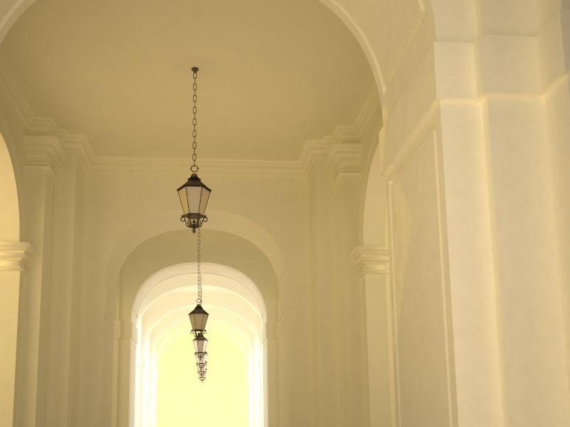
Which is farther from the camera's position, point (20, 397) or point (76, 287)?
point (76, 287)

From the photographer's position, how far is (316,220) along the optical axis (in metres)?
12.5

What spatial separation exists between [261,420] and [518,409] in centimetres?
2217

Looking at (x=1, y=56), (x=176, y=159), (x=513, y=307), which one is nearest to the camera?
(x=513, y=307)

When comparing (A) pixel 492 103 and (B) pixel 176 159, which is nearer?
(A) pixel 492 103

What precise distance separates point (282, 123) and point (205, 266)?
696 cm

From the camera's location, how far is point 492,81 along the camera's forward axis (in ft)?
15.5

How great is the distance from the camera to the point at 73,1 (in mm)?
8588

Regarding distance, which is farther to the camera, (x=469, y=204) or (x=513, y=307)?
(x=469, y=204)

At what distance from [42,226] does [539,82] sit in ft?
28.1

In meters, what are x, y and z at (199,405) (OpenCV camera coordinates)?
(-5.07, 11.30, 37.31)

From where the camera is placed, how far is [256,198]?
13.4 meters

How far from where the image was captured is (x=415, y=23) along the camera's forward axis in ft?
17.6

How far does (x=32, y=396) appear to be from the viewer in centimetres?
1005

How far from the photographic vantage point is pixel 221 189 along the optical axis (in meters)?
13.4

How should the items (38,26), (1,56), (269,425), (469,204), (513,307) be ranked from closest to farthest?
(513,307)
(469,204)
(38,26)
(1,56)
(269,425)

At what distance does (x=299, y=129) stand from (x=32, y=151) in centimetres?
471

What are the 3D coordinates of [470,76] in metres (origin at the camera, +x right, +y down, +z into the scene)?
(1.29, -0.94, 4.83)

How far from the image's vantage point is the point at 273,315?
17.2 metres

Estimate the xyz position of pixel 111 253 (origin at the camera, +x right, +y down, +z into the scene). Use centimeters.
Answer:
(-342, 78, 1278)

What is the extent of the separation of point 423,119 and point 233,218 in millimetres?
8844

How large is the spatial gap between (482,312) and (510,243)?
0.49 meters

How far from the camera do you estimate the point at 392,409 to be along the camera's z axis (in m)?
10.7
